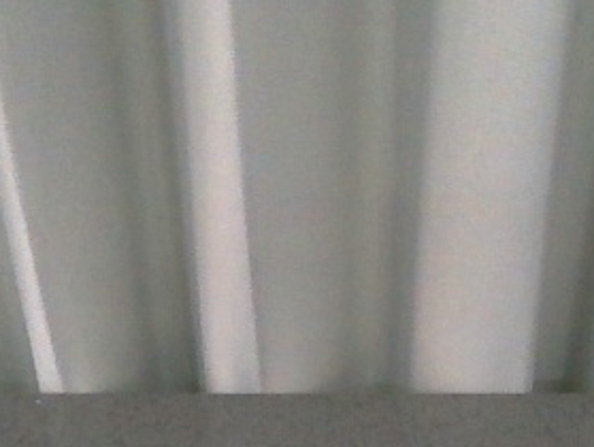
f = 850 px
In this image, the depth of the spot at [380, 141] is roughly 62 centimeters.
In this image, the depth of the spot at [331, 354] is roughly 68 centimeters.
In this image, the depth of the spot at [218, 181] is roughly 58 centimeters.
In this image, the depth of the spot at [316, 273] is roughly 64 centimeters.
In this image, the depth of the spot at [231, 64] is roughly 54 centimeters.
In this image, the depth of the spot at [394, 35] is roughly 59 centimeters.
